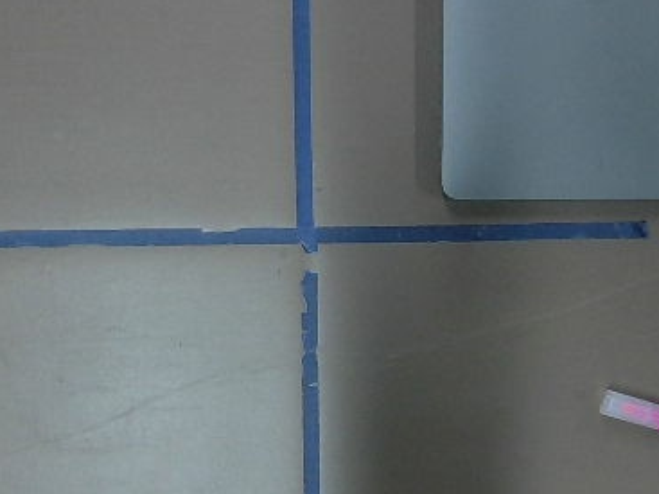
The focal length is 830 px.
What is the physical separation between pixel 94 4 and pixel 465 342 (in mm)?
296

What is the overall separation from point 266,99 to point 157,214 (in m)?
0.094

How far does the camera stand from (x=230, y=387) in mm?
505

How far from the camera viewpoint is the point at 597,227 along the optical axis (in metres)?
0.504

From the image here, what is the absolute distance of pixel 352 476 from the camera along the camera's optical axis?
507mm

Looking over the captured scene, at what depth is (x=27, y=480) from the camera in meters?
0.505

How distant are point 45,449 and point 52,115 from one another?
20.2cm

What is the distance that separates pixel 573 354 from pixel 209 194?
0.242m

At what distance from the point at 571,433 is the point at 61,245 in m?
0.331

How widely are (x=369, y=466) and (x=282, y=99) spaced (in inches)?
8.98

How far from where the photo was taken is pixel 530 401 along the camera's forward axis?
1.664ft

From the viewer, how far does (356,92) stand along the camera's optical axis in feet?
1.639

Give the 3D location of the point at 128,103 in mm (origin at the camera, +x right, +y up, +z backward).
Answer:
(-118, 84, -498)

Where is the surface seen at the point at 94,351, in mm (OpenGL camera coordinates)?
(-143, -63, -503)

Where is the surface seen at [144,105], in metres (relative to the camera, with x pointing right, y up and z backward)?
(-0.109, 0.083, -0.499)

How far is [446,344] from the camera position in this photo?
0.505m

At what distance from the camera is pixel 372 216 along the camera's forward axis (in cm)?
50.2

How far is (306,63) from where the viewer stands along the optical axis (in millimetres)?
499
